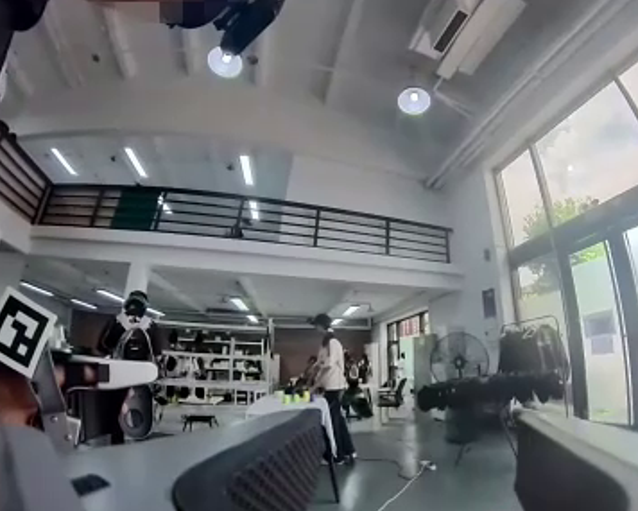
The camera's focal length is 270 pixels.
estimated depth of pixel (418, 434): 322.8 centimeters.
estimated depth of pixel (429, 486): 167.7 centimeters.
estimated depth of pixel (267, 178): 701.6 centimeters.
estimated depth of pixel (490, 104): 378.1 centimeters.
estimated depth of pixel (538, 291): 289.2 centimeters.
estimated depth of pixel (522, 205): 342.9 centimeters.
